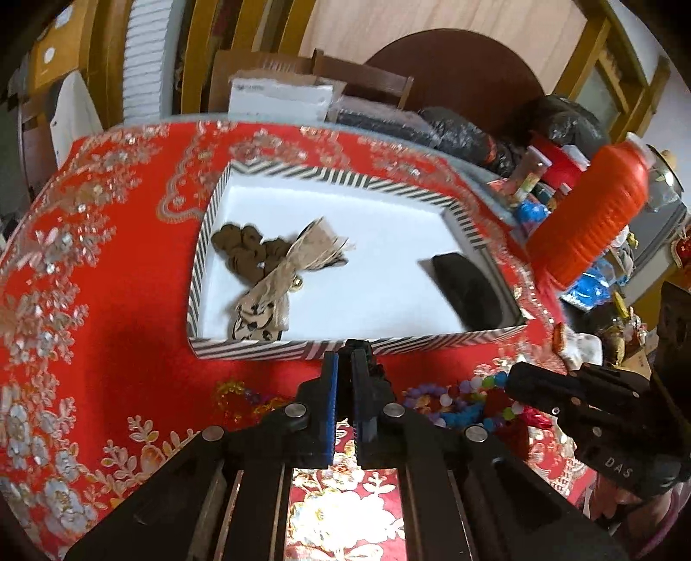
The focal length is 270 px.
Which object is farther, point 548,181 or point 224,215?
point 548,181

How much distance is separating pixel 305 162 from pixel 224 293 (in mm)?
272

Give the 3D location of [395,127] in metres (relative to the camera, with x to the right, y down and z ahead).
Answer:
(0.133, -0.439, 0.614)

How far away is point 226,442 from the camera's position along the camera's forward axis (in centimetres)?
6.4

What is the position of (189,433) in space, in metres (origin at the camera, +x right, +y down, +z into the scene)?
(-0.105, 0.096, 0.137)

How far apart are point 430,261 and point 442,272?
35 millimetres

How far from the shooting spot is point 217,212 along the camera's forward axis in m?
0.24

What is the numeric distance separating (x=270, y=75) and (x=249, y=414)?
85.1 cm

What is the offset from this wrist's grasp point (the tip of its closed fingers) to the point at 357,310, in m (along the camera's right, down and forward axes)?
(0.011, -0.017, 0.108)

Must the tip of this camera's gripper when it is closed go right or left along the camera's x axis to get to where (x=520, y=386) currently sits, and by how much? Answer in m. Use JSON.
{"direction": "right", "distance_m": 0.107}

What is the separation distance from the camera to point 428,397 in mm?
205

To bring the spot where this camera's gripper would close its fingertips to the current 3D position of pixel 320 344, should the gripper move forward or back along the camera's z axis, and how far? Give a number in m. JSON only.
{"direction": "forward", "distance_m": 0.040}

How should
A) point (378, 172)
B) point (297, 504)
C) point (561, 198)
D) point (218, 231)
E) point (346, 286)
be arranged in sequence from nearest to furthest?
point (297, 504) < point (218, 231) < point (346, 286) < point (378, 172) < point (561, 198)

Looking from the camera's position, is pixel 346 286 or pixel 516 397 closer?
pixel 516 397

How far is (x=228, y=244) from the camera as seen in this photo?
21.2cm

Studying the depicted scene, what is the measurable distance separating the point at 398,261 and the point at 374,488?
230 mm

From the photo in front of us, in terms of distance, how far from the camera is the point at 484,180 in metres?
0.65

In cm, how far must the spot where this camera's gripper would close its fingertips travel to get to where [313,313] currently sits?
9.6

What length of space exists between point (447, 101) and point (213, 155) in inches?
44.51

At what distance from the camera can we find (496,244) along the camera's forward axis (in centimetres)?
41.5

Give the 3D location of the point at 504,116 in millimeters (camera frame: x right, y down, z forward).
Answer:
(831, -908, 985)

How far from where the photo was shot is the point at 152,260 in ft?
0.67

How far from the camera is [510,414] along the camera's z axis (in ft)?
0.49

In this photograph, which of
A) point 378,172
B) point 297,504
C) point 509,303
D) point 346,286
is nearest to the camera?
point 297,504

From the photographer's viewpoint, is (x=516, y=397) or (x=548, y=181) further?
(x=548, y=181)

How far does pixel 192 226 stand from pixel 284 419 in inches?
9.54

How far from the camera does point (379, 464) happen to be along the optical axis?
65 mm
